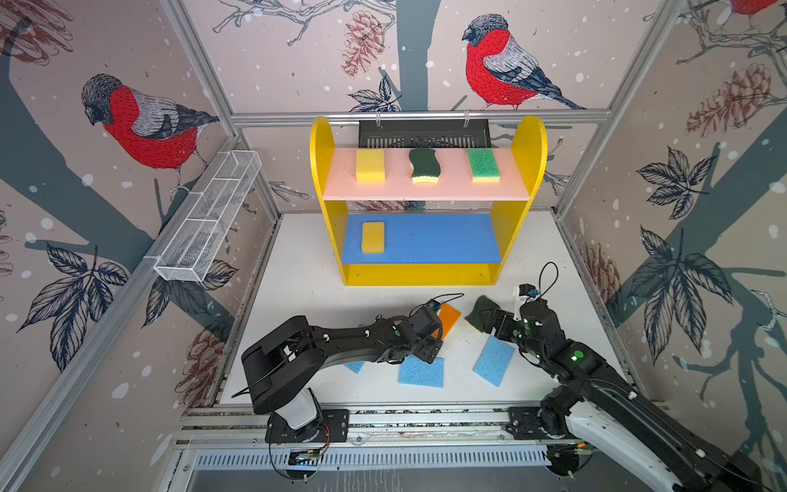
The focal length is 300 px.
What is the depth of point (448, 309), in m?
0.932
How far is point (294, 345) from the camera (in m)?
0.503
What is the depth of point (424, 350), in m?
0.768
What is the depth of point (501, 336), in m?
0.710
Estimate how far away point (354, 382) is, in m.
0.824
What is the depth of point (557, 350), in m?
0.602
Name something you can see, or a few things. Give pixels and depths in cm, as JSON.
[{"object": "yellow orange-tinted sponge", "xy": [372, 232], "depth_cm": 94.6}]
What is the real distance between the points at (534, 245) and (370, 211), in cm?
66.7
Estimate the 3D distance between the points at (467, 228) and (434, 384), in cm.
48.0
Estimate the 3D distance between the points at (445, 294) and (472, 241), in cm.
32.9
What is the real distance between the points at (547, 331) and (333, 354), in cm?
40.9
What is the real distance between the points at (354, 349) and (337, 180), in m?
0.409
